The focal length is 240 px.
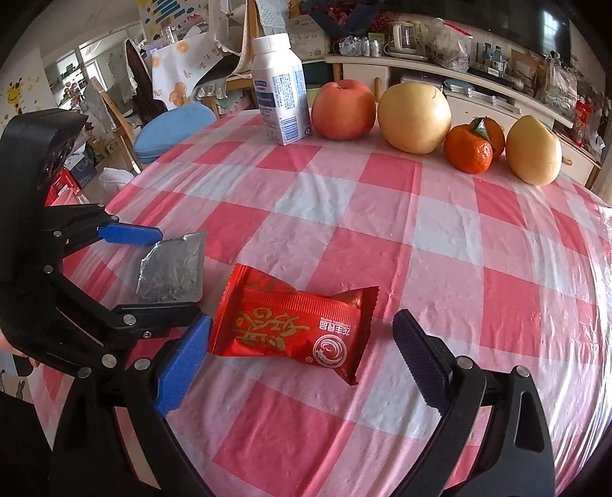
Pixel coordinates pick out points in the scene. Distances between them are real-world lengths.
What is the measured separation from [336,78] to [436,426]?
141.2 cm

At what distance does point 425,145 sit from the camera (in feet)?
0.62

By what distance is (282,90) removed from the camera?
204 millimetres

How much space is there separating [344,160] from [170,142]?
57.0 centimetres

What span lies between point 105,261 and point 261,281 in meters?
0.20

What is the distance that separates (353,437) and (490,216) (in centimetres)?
19.0

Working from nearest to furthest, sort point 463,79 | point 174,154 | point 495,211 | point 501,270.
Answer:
point 501,270 → point 495,211 → point 174,154 → point 463,79

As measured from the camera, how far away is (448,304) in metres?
0.12

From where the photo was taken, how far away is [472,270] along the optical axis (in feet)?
0.41

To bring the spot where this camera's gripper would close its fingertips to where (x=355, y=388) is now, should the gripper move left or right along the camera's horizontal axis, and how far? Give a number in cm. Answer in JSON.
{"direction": "right", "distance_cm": 2.5}

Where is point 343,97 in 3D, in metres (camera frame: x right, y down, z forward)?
(0.042, -0.156, 0.201)

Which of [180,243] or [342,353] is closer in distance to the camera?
[342,353]

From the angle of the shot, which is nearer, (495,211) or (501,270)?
(501,270)

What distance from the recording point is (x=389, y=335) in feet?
0.37

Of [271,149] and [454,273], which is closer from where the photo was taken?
[454,273]

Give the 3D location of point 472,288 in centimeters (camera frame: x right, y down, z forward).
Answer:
(10.6, 2.5, 11.7)

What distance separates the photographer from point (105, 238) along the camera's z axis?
14.2 centimetres

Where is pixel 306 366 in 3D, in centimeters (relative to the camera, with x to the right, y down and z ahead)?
(0.2, 5.9, 10.9)

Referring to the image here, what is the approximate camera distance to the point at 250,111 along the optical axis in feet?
1.27

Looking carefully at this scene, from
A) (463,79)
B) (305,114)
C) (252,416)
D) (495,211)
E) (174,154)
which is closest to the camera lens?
(252,416)

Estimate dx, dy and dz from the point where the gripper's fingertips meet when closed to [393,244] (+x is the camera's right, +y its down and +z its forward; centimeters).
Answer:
(5.9, -3.9, 1.9)

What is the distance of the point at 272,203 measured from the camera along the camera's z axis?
0.19m

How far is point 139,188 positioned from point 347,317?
1.060 ft

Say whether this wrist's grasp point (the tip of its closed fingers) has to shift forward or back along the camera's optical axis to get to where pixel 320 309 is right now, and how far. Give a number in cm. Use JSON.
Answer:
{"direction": "back", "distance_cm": 2.4}

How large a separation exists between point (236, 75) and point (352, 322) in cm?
138.0

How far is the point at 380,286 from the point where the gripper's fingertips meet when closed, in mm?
47

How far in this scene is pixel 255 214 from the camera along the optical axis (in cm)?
18.6
